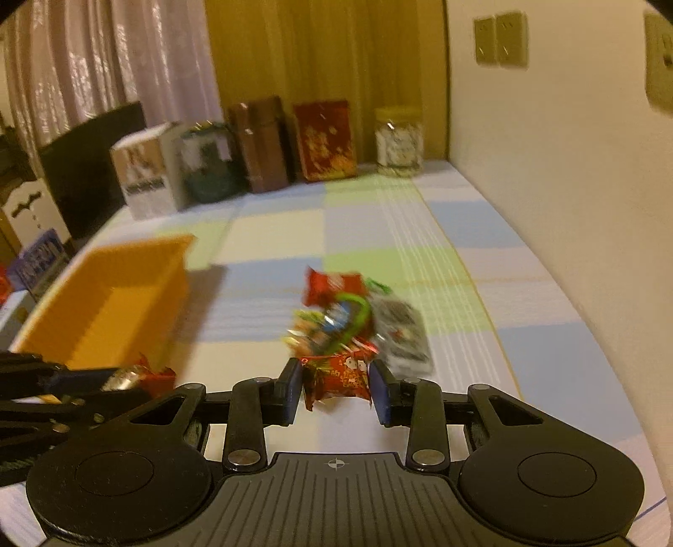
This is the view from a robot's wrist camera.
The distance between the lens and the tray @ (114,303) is 38.3 cm.
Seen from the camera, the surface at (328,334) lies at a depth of 27.1 cm.
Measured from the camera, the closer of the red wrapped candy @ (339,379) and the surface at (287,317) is the red wrapped candy @ (339,379).
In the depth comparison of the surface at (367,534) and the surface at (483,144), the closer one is the surface at (367,534).
